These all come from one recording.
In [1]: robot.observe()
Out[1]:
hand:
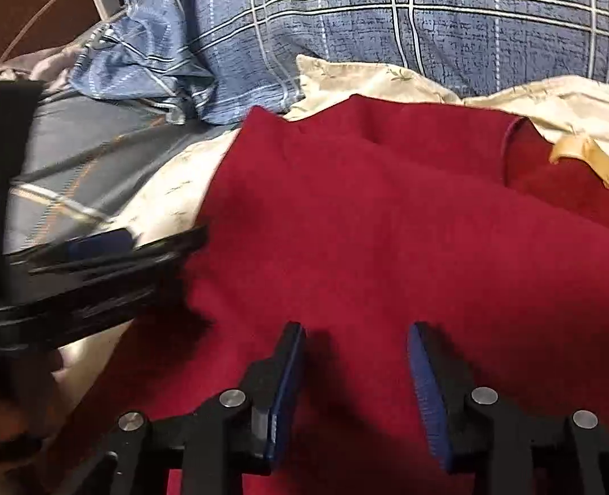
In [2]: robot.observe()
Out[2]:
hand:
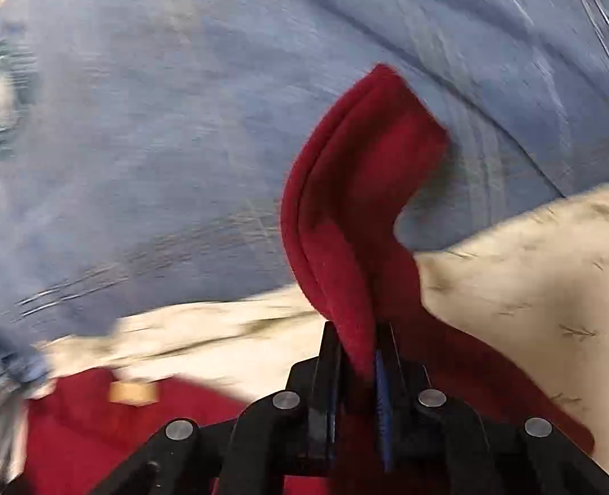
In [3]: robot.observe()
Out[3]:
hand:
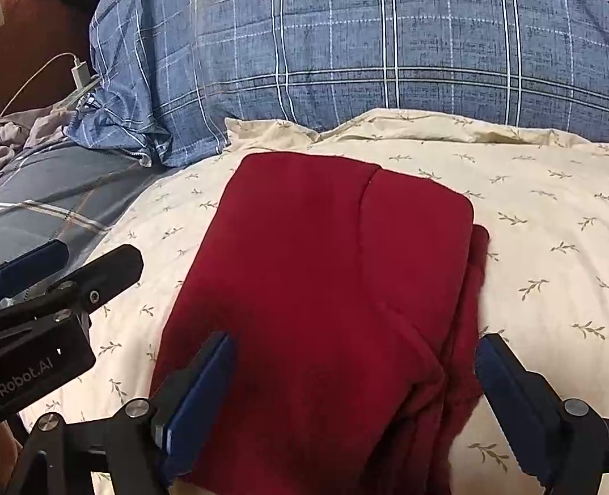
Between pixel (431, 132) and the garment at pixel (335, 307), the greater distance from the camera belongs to pixel (431, 132).
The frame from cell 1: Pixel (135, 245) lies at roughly 23.5 cm from the camera.
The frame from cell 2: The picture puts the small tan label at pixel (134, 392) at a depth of 25.1 cm.
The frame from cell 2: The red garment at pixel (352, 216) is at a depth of 14.7 cm.
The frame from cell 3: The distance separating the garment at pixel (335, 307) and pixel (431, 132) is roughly 29.3 cm.
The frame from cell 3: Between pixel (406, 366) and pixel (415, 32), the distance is 39.4 cm.
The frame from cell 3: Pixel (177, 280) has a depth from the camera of 31.0 cm.
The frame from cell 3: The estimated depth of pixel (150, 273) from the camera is 33.0 cm.
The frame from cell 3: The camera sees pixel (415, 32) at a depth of 35.8 cm.
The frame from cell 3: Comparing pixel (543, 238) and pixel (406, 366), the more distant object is pixel (543, 238).
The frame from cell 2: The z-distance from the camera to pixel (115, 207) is 27.9 cm.
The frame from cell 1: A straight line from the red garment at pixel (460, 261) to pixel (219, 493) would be 11.4 cm long.
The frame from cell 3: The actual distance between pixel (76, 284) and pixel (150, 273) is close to 21.3 cm.
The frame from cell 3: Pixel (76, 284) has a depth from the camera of 12.5 cm.
